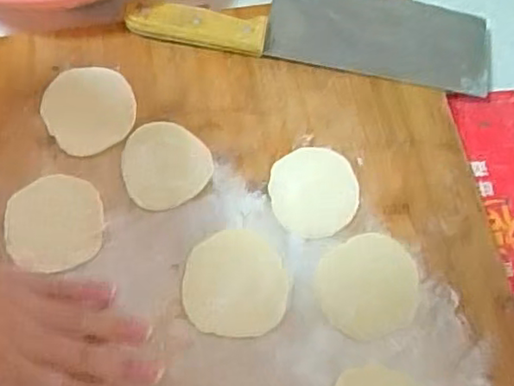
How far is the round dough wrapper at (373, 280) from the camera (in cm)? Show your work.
Endpoints: (366, 233), (366, 340)
Physical span ~ 7.3 cm
Span in pixels = 340 - 233 = 107 px
Focal length ~ 640 px
Depth = focal length * physical span / span in pixels = 640 * 7.3 / 107 = 43.7 cm
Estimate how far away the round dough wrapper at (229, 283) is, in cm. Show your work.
Endpoints: (180, 284), (291, 283)
Physical span ~ 7.6 cm
Span in pixels = sqrt((291 - 180)**2 + (284 - 283)**2) = 111 px
Depth = focal length * physical span / span in pixels = 640 * 7.6 / 111 = 43.8 cm
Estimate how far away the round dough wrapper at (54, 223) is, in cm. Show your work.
Endpoints: (3, 223), (105, 223)
Physical span ~ 7.1 cm
Span in pixels = 105 - 3 = 102 px
Depth = focal length * physical span / span in pixels = 640 * 7.1 / 102 = 44.5 cm
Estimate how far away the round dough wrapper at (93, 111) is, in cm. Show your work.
Endpoints: (39, 111), (136, 111)
Physical span ~ 7.4 cm
Span in pixels = 136 - 39 = 97 px
Depth = focal length * physical span / span in pixels = 640 * 7.4 / 97 = 48.8 cm
